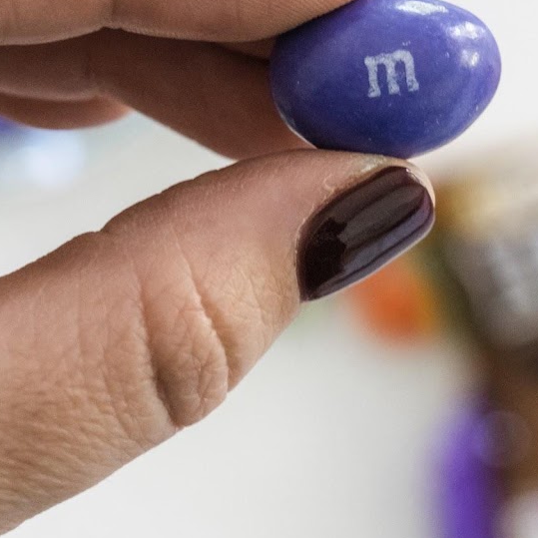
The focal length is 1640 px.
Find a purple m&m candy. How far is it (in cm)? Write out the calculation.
Pixel: (384, 74)
Opposite edges: (271, 87), (500, 61)
Span in the image = √((500 - 271)² + (87 - 61)²) = 230 px
Actual span ≈ 2.1 cm
Depth = focal length · actual span / span in the image = 1640 · 2.1 / 230 = 15.0 cm
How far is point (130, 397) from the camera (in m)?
0.139
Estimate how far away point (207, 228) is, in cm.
14.1
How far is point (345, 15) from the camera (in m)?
0.151
